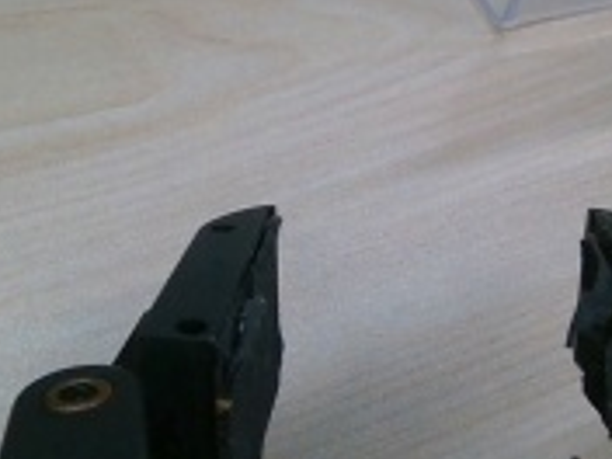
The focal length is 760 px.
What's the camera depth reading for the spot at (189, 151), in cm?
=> about 15.8 cm
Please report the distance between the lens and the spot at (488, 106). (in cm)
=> about 17.2 cm
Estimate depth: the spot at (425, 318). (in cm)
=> about 14.3 cm
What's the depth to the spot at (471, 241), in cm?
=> about 15.2 cm
